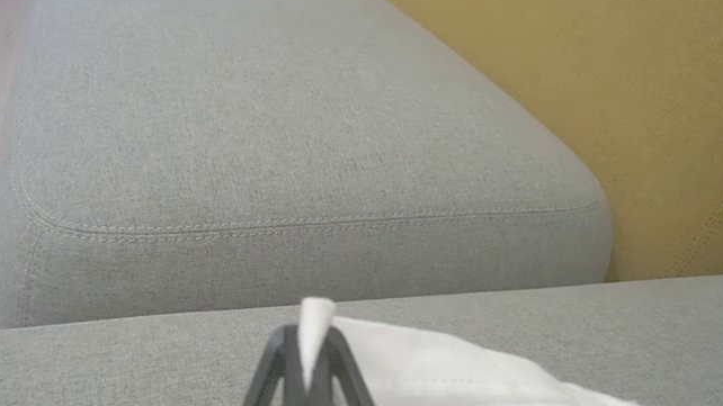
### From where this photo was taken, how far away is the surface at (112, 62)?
I'd estimate 51.1 cm.

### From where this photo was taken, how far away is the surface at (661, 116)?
Somewhere near 57.7 cm.

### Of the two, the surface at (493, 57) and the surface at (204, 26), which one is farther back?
It would be the surface at (493, 57).

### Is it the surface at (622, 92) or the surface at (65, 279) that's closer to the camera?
The closer one is the surface at (65, 279).

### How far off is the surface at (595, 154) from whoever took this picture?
It's about 64.3 cm away.

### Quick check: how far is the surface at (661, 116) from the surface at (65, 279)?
55.2 cm

